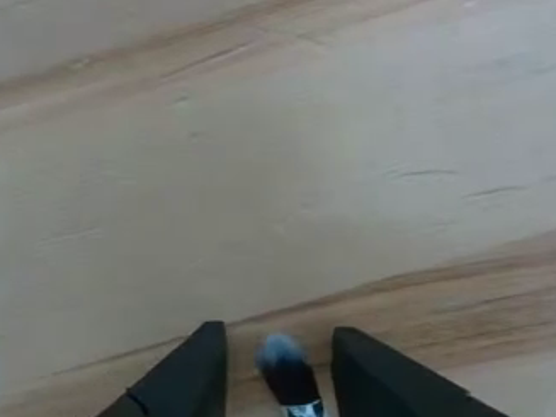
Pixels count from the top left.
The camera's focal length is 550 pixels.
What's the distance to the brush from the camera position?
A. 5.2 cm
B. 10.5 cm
B
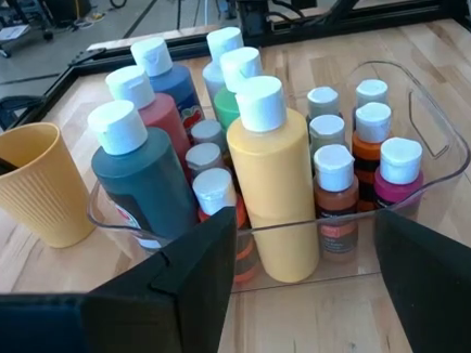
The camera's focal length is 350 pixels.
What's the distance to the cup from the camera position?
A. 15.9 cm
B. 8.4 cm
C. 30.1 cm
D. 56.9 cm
C
